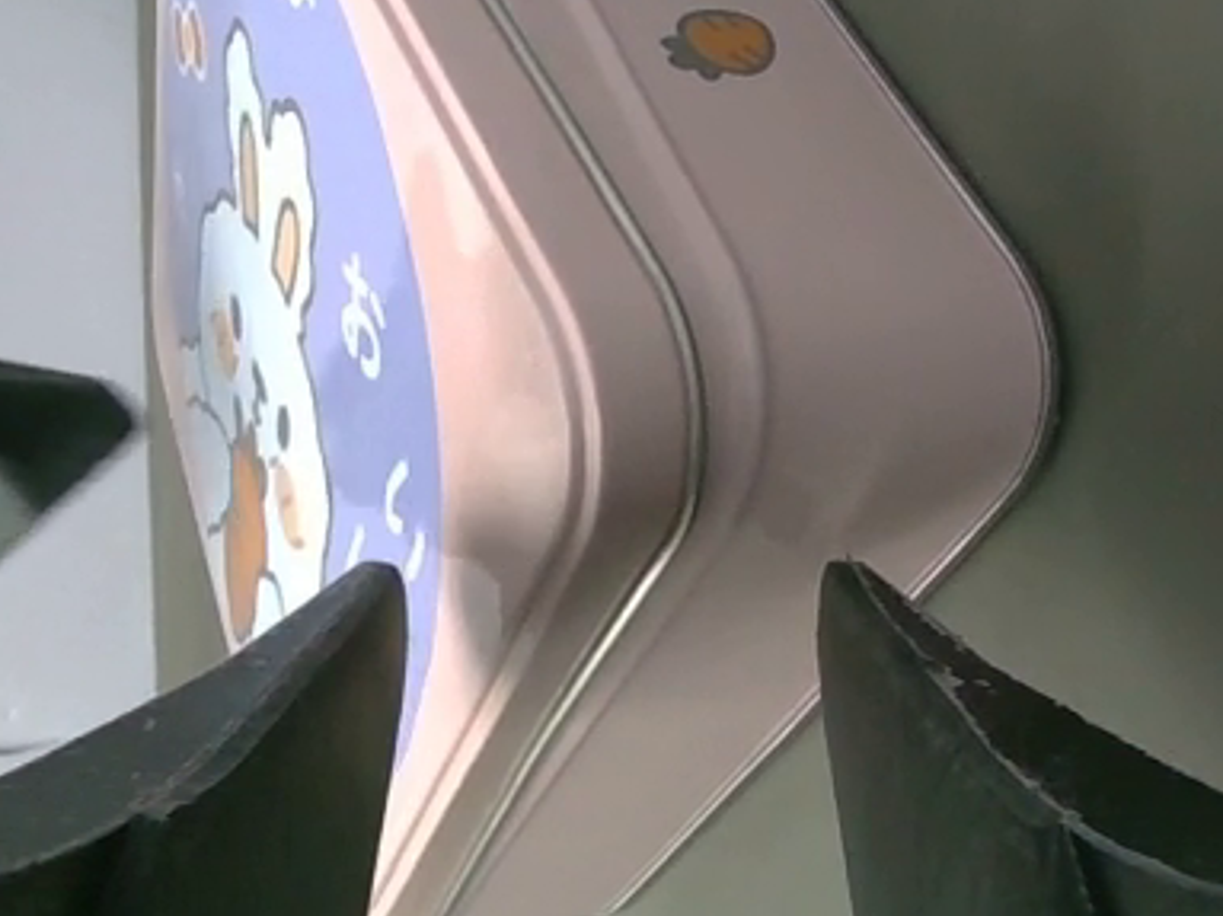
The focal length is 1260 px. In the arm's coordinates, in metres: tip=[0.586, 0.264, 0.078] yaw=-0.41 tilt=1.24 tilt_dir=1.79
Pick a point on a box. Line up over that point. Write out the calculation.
Box: pixel (589, 307)
Spot straight below the gripper: (610, 585)
Gap right in the image ≈ 0.018 m
Gap up in the image ≈ 0.031 m
Image right, in the arm's axes = (cos(yaw), sin(yaw)) = (cos(-0.41), sin(-0.41)) = (0.917, -0.399)
Image up, in the arm's axes = (-sin(yaw), cos(yaw)) = (0.399, 0.917)
Move = gap right * image right + gap up * image up = 0.018 * (0.917, -0.399) + 0.031 * (0.399, 0.917) = (0.029, 0.021) m
New position = tip + move = (0.586, 0.264) + (0.029, 0.021) = (0.615, 0.285) m
Distance to move = sqrt(0.029^2 + 0.021^2) = 0.036 m
Already lined up (within 0.02 m)? 0.036 >= 0.02, so no
